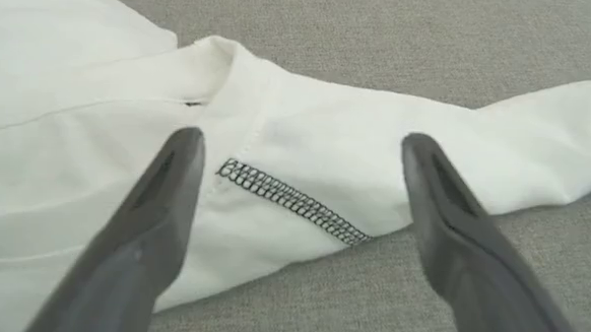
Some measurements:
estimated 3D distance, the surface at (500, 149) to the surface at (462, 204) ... 122 mm
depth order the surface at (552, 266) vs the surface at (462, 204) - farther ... the surface at (552, 266)
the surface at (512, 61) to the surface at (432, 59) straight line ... 46 mm
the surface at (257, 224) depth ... 169 mm
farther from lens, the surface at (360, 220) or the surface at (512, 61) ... the surface at (512, 61)
